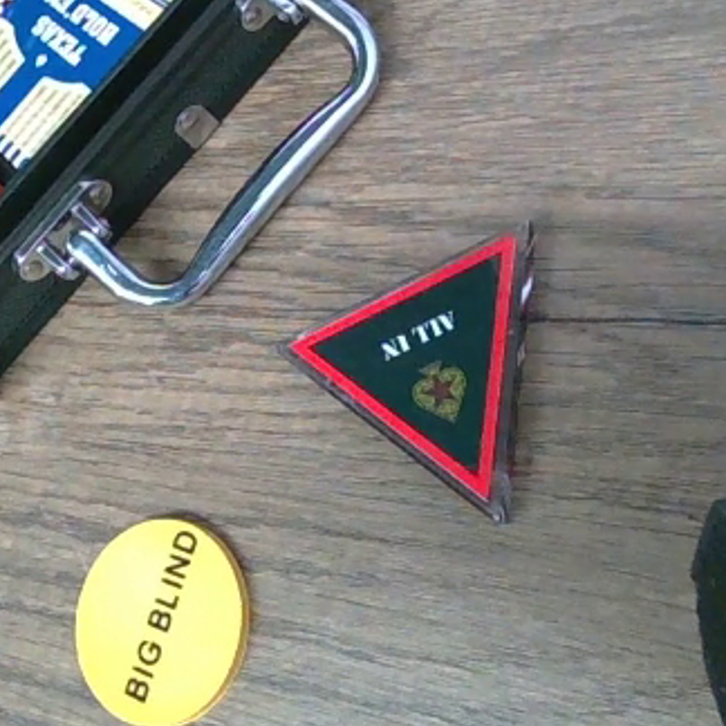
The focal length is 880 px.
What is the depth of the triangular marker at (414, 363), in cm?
21.0
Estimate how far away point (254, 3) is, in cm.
24.6
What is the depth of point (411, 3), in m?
0.257
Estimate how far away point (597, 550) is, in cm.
17.9
